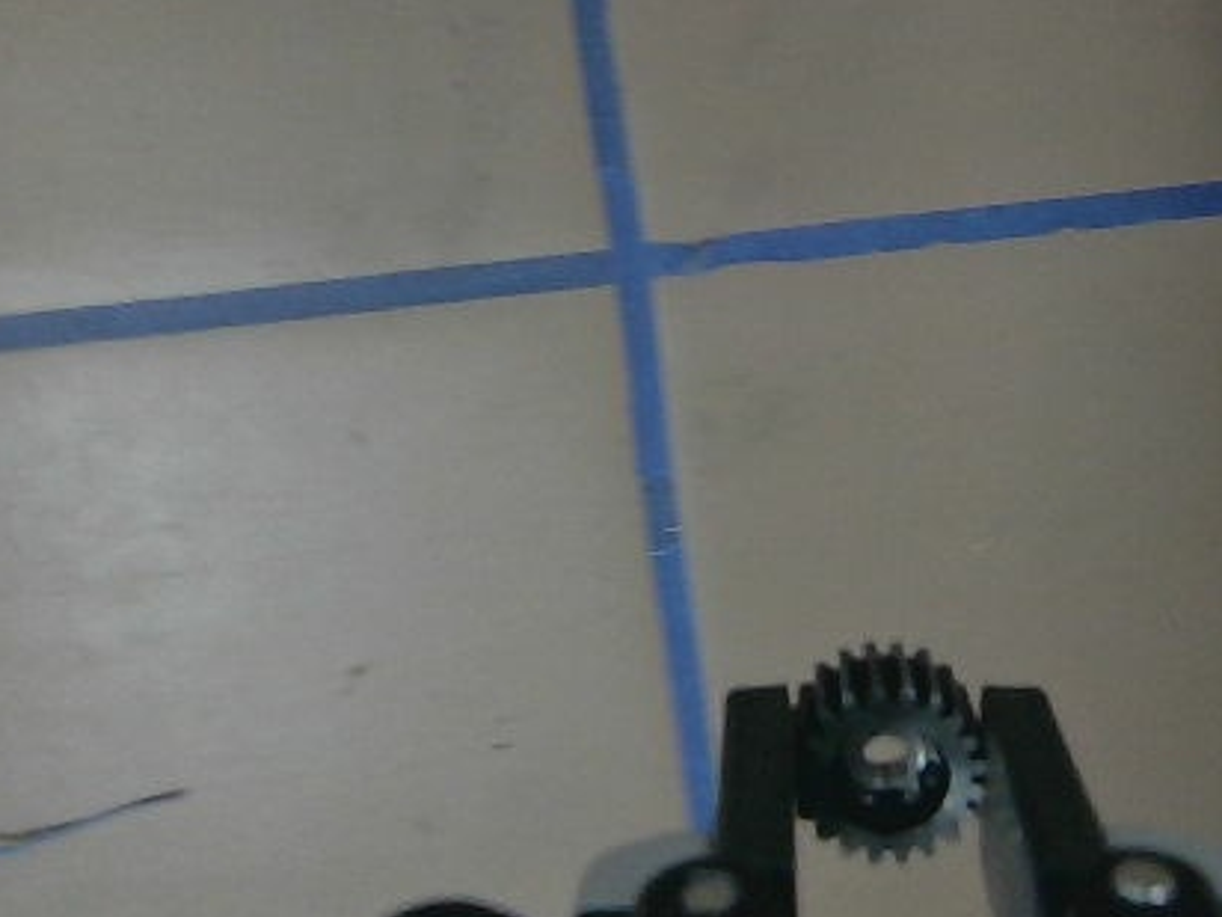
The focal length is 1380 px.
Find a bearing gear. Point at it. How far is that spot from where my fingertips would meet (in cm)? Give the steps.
Where the fingertips would meet: at (884, 773), depth ≈ 16.0 cm
Bearing gear: at (891, 764), depth ≈ 14.9 cm
Ahead = object depth - fingertip depth = 14.9 - 16.0 = -1.1 cm
Right of the fingertips ≈ 0.0 cm
Down from the fingertips ≈ -0.5 cm
Total distance = √(ahead² + right² + down²) = √((-1.1)² + 0.0² + (-0.5)²) = 1.2 cm
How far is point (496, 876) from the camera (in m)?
0.42
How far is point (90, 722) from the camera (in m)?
0.40
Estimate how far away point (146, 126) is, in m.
0.36
